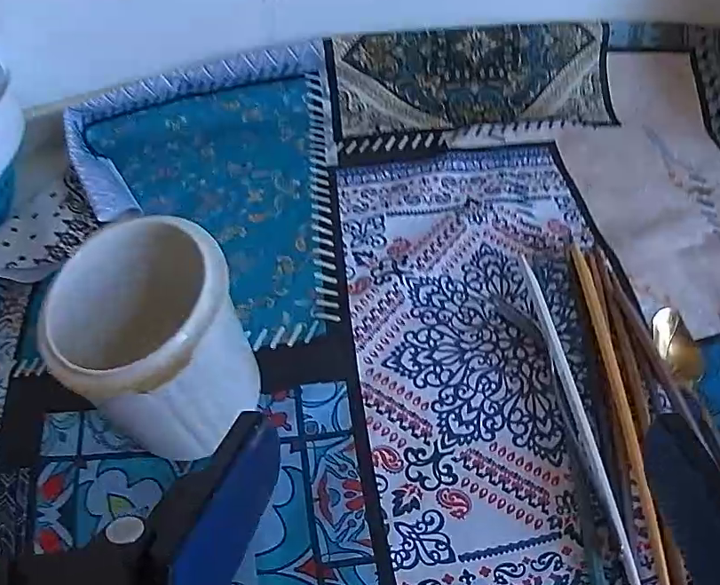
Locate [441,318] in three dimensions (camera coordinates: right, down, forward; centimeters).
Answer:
(4.6, 1.5, 30.8)

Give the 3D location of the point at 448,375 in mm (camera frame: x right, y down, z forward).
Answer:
(47, 44, 286)

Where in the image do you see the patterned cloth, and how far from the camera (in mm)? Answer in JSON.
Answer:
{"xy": [460, 380], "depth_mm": 283}

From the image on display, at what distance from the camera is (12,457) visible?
0.885ft

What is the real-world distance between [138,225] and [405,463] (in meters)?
0.170

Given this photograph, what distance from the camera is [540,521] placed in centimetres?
23.2

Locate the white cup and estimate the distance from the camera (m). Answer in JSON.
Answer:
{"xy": [149, 326], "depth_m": 0.257}

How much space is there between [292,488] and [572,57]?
0.401 meters

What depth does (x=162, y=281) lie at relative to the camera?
247 millimetres

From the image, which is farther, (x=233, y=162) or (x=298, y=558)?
(x=233, y=162)

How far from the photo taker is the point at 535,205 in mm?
356

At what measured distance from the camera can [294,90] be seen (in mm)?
431

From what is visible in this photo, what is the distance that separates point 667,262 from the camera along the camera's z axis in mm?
317

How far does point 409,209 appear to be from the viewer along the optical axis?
0.362 metres

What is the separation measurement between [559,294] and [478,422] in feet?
0.318

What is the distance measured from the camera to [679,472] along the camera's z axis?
0.088m

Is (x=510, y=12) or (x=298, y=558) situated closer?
(x=298, y=558)

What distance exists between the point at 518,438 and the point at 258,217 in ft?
0.729

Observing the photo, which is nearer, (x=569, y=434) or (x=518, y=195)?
(x=569, y=434)
